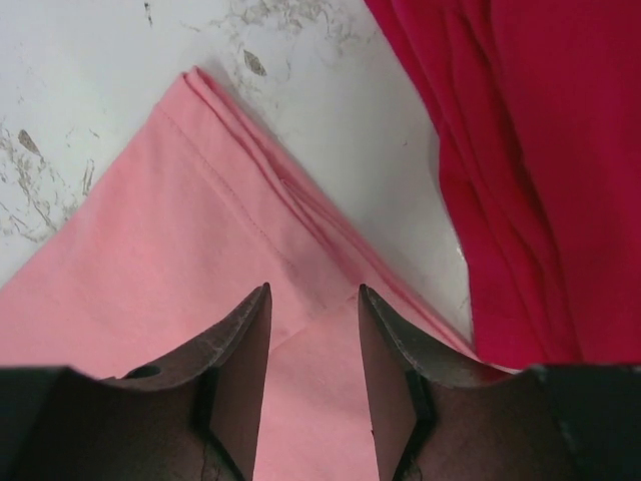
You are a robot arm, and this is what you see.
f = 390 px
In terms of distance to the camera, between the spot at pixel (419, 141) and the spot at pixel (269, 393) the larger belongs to the spot at pixel (269, 393).
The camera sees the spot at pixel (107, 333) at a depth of 20.8 cm.
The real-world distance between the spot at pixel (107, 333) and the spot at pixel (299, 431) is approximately 11.4 cm.
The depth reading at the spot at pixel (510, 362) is 14.9 cm.
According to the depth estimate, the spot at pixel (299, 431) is 19.3 cm from the camera.
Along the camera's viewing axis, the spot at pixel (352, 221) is 16.9 cm out.
